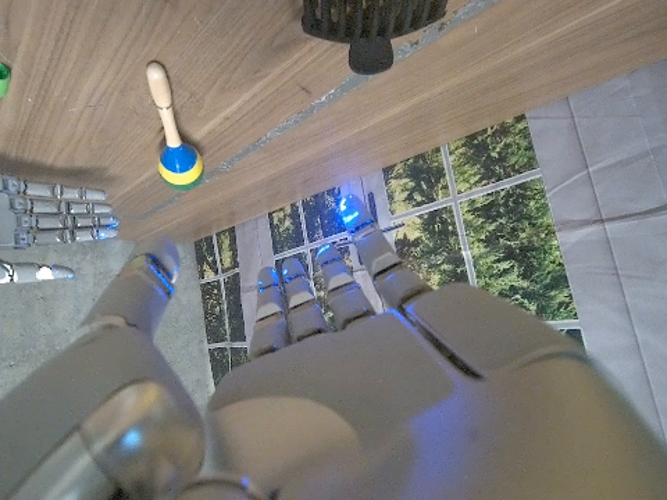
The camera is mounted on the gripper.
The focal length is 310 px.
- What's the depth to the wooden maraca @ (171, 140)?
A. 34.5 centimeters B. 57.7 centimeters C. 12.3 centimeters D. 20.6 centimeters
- A. 34.5 centimeters
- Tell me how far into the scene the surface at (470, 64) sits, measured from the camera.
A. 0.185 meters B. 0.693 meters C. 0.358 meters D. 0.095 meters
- C. 0.358 meters
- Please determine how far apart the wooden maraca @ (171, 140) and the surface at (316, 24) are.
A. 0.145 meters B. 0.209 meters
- B. 0.209 meters
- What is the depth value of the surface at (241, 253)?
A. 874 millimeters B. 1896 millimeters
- A. 874 millimeters
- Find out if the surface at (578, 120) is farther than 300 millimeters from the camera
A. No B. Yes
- B. Yes
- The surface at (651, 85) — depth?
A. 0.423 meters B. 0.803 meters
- A. 0.423 meters
